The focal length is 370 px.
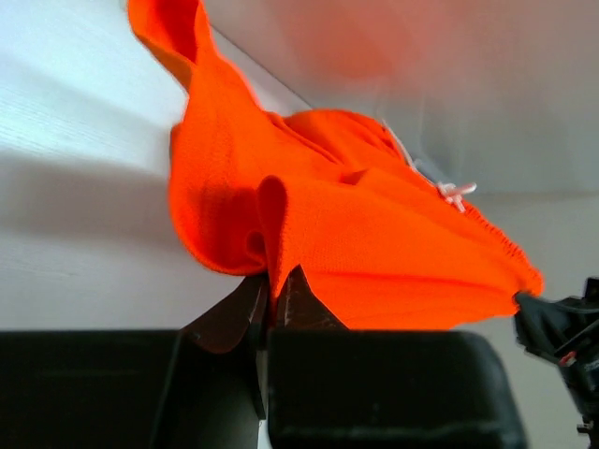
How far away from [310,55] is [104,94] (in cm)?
30.5

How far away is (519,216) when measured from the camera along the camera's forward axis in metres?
0.889

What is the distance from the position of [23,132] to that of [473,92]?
598mm

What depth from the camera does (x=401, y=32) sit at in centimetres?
47.5

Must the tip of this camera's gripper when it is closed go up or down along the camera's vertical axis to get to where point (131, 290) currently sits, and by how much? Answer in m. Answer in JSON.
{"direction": "down", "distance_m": 0.065}

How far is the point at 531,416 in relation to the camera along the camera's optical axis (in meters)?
0.775

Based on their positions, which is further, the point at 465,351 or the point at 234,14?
the point at 234,14

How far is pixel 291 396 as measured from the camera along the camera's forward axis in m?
0.030

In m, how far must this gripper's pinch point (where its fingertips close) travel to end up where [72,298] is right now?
0.385

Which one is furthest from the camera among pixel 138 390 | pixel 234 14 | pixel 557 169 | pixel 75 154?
pixel 557 169

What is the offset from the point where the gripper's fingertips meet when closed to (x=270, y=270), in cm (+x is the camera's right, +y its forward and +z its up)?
(-0.2, -2.6, 0.2)

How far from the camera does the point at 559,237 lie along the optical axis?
821 millimetres

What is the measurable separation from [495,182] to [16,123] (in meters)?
0.915

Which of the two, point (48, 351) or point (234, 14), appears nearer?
point (48, 351)

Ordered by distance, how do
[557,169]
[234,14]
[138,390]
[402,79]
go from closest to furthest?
[138,390]
[234,14]
[402,79]
[557,169]

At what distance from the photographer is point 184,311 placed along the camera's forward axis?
0.536 meters

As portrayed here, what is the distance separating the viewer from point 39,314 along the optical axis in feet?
1.337

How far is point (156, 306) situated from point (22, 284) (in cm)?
15.9

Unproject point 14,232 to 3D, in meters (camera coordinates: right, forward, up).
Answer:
(-0.297, 0.388, -0.005)

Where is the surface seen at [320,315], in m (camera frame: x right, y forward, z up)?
(0.007, 0.088, -0.021)

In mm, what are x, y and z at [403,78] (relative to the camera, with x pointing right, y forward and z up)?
(173, 567, 233)

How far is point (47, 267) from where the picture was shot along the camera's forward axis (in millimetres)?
411

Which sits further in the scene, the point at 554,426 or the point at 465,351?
the point at 554,426

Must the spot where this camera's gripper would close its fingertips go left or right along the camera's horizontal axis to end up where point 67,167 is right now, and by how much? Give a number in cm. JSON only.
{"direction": "left", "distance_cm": 25.5}

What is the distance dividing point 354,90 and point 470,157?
31.8 centimetres

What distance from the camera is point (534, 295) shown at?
1.460 ft

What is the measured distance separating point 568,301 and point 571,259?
425mm
